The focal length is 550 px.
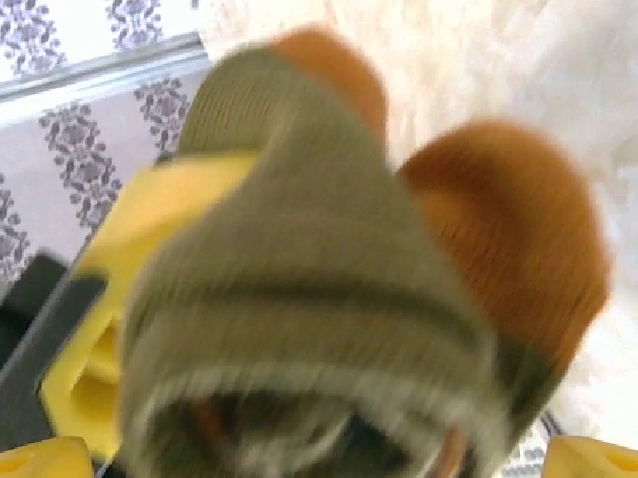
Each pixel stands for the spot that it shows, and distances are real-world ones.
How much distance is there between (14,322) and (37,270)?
17mm

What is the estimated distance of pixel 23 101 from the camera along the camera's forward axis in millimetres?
729

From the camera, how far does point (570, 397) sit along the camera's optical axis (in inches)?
12.28

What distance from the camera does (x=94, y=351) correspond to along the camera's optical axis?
0.098 metres

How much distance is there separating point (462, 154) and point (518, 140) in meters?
0.011

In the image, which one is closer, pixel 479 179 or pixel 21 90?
pixel 479 179

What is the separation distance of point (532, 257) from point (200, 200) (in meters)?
0.057

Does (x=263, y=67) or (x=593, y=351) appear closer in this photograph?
(x=263, y=67)

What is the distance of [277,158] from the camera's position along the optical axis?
0.087 meters

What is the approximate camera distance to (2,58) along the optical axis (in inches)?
26.69

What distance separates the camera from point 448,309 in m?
0.063

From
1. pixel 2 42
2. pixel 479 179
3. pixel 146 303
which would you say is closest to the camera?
pixel 146 303

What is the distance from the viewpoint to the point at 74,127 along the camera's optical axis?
0.755m

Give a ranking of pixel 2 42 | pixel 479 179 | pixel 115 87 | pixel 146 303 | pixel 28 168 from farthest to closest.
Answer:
pixel 115 87 > pixel 28 168 > pixel 2 42 > pixel 479 179 > pixel 146 303

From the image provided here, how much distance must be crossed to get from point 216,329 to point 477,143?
0.066m

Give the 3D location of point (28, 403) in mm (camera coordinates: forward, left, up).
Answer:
(97, 53, -30)

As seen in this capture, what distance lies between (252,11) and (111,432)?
51.1cm

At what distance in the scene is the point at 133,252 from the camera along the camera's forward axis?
9.4 centimetres

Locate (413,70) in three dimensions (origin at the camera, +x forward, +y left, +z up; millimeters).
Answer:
(335, -57, 101)

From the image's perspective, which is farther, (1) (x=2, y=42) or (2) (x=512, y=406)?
(1) (x=2, y=42)

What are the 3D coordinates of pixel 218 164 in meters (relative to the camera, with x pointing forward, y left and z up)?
(0.109, 0.020, 0.015)

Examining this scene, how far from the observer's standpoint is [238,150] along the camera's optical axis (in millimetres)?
111

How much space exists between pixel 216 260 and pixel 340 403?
2.1 cm
